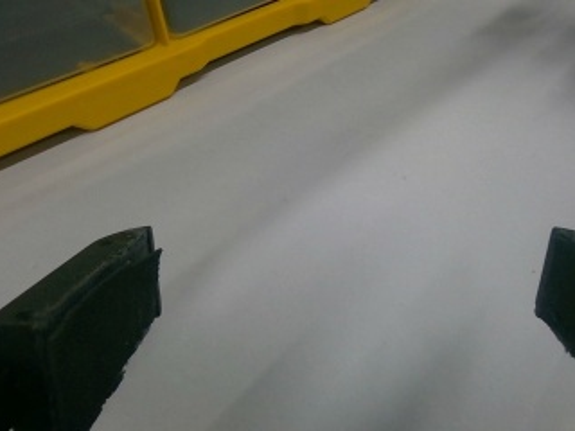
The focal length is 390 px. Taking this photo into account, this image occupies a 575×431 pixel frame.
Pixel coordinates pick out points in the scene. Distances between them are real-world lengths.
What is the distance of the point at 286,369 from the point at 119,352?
0.245ft

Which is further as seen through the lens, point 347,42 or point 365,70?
point 347,42

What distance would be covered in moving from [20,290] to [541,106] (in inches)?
11.27

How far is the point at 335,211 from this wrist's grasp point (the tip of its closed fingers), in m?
0.07

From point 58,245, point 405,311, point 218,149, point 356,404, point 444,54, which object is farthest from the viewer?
point 444,54

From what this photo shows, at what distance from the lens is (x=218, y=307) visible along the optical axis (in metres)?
0.15

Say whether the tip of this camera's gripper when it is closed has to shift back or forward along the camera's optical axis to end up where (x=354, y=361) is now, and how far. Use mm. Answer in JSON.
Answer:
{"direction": "forward", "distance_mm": 21}

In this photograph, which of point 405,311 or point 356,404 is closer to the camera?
point 356,404

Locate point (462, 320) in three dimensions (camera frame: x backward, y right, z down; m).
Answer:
(-0.142, 0.066, 0.039)

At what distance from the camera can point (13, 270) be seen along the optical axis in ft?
0.53

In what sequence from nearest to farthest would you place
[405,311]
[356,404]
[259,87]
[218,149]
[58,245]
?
1. [356,404]
2. [405,311]
3. [58,245]
4. [218,149]
5. [259,87]

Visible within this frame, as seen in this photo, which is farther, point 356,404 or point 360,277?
point 360,277

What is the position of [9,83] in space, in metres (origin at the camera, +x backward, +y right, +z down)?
(-0.190, -0.130, -0.062)

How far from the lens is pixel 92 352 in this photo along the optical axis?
0.06m

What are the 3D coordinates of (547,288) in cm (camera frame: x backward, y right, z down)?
(-8.0, 5.6, 1.6)

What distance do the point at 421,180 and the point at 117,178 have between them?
149mm

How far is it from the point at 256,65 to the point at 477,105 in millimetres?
144

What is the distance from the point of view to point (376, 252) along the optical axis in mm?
163

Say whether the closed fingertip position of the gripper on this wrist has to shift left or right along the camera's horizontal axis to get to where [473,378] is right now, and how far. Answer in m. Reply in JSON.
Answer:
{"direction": "right", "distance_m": 0.046}

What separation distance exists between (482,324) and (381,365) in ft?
0.14

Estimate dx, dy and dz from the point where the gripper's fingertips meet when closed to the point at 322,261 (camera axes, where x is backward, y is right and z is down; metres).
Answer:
(-0.048, -0.002, 0.011)

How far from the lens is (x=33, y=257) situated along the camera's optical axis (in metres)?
0.17

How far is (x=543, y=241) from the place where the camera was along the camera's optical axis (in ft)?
0.54

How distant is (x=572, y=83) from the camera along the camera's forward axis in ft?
0.81

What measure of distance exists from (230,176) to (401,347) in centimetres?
11.1

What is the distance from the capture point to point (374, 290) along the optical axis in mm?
151

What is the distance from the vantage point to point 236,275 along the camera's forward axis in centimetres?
15.8
